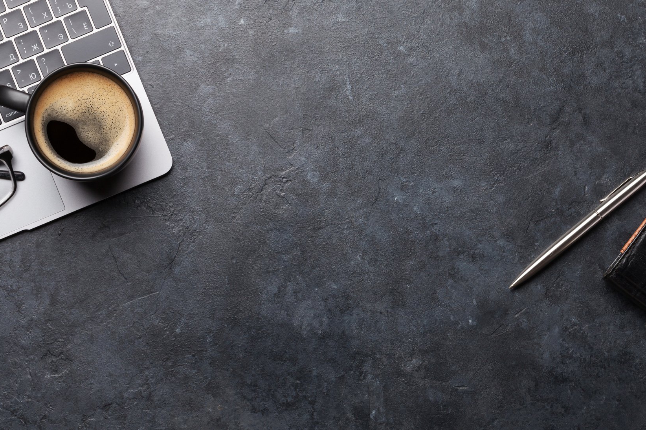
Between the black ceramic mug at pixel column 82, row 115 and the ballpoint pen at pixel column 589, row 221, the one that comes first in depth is the black ceramic mug.
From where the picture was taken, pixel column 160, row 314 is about 45.8 cm away.
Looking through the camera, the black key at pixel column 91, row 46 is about 43.0 cm away.
